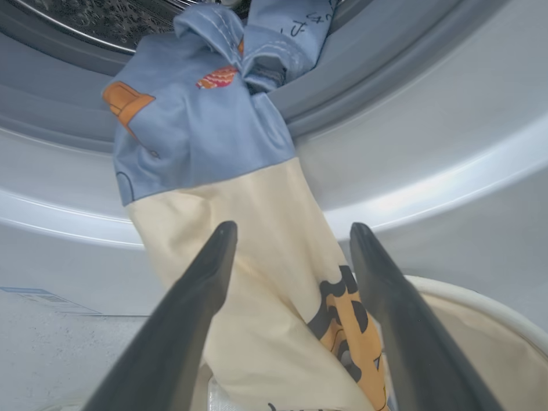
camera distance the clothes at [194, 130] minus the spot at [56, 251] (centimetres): -10
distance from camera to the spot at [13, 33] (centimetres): 17
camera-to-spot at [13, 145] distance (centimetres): 17
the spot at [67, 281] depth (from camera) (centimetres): 30
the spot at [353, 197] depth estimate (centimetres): 18
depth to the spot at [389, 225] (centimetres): 17
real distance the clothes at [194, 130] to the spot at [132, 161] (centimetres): 4
